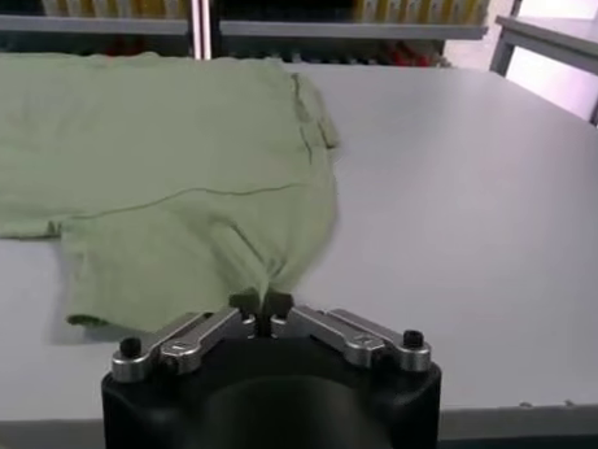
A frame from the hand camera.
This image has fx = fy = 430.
<question>Locate the fabric and estimate the distance from the camera (inches).</question>
<answer>178,186, 13.0 inches</answer>
<question>How far does the camera sit from the spot at pixel 550,273?</question>
<answer>11.2 inches</answer>
<question>The spot at pixel 405,43 and the spot at pixel 119,27: which is further from the camera?</question>
<answer>The spot at pixel 405,43</answer>
